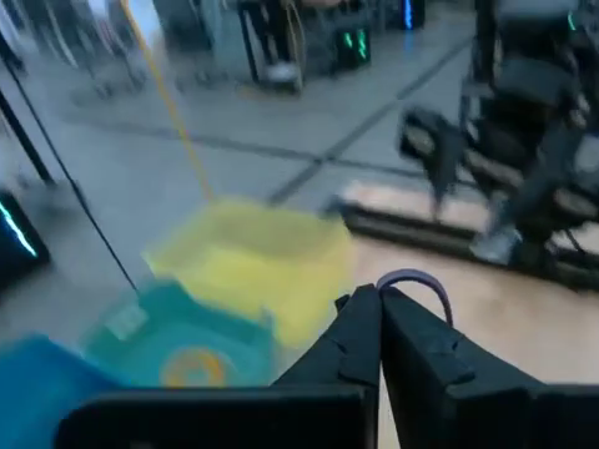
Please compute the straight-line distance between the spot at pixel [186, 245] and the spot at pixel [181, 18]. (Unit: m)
5.4m

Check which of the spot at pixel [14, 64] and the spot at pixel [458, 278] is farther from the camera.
the spot at pixel [14, 64]

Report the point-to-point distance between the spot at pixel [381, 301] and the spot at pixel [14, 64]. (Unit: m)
3.0m

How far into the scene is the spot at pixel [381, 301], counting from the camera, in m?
0.1m

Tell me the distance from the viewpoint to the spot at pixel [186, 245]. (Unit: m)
0.5m

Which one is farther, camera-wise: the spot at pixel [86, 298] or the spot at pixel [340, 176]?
the spot at pixel [340, 176]

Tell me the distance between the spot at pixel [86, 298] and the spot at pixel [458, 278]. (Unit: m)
2.0m

